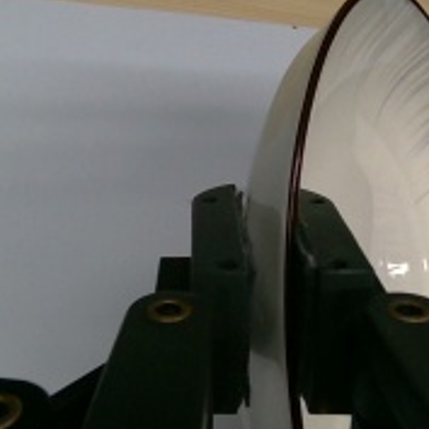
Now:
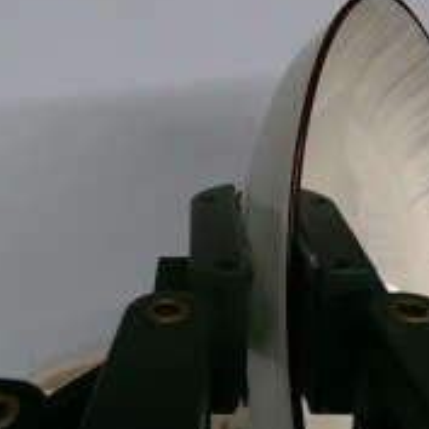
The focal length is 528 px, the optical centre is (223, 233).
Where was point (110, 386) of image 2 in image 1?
on the gripper
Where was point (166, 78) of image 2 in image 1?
hidden
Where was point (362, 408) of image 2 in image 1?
on the gripper
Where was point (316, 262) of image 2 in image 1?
on the gripper
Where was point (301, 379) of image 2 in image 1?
on the gripper
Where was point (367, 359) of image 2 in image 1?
on the gripper
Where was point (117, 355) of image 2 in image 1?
on the gripper
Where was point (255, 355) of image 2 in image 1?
on the gripper
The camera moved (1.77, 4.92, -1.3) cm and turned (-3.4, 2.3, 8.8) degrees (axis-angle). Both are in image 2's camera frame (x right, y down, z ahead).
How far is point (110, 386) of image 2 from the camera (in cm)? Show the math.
Match in image 1: it moves with the camera, so can't triangulate
Depth by eye ~ 6.1 cm
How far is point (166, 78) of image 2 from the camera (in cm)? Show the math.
Match in image 1: hidden, so can't triangulate
Depth by eye ~ 26.4 cm
